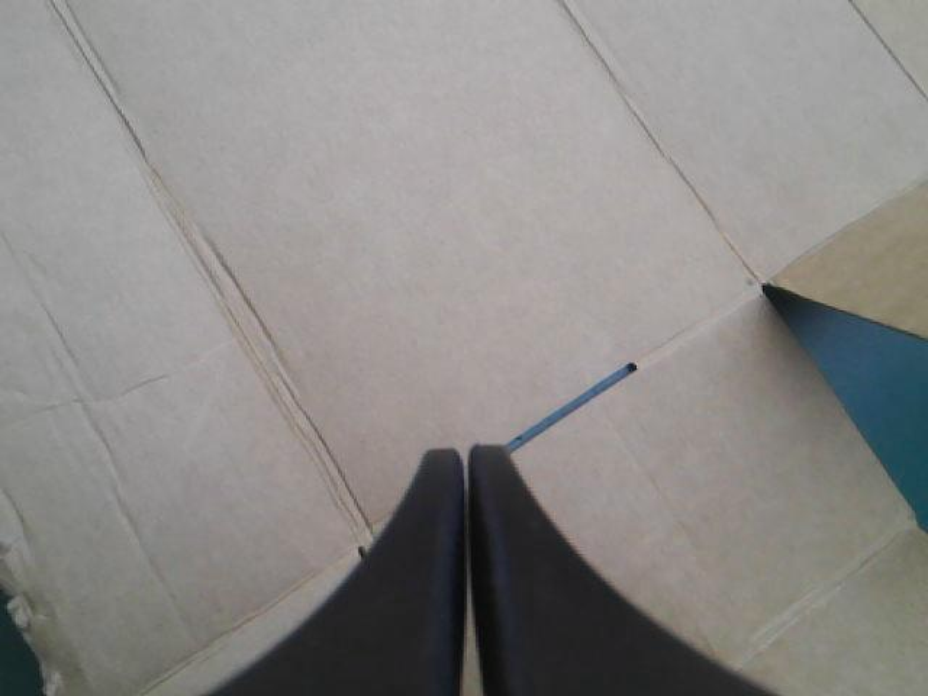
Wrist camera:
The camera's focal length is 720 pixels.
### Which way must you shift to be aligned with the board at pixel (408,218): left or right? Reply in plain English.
Easy: left.

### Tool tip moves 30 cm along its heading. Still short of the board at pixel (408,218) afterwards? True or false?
false

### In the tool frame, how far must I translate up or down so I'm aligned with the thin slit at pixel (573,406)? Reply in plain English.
Shift 5.8 cm down.

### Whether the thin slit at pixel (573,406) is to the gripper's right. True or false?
true

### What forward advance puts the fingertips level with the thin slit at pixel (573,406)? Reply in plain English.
14.1 cm more.

